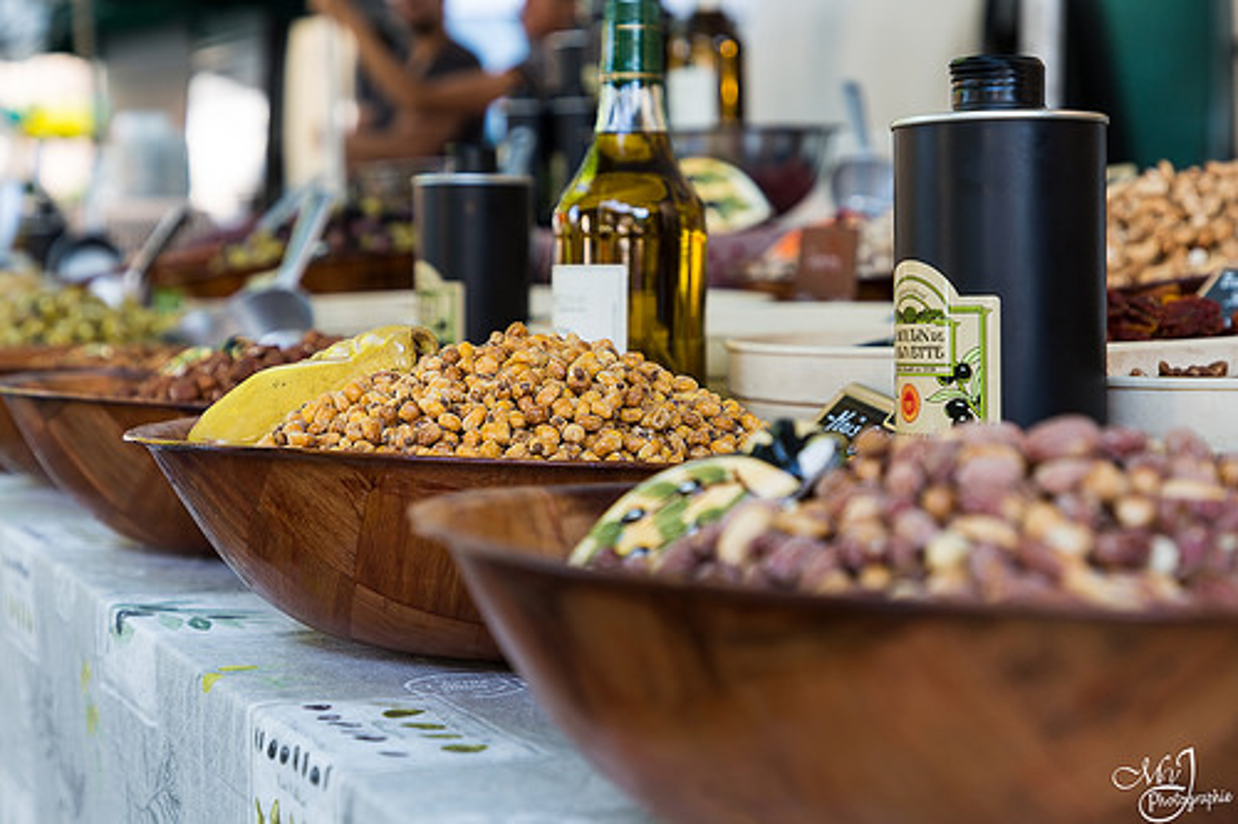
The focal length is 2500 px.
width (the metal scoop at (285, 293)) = 7 centimeters
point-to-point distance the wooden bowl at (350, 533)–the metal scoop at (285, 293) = 106 centimeters
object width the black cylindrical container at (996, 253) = 10 centimeters
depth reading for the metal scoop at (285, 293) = 233 centimeters
